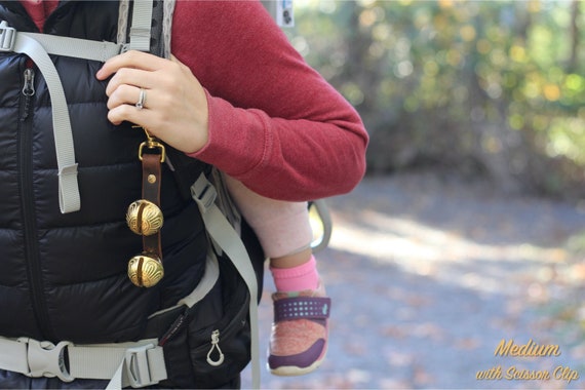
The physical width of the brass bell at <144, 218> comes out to 1.3 in.
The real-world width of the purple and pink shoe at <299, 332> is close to 2.6 in.
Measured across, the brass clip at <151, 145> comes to 0.9 in.
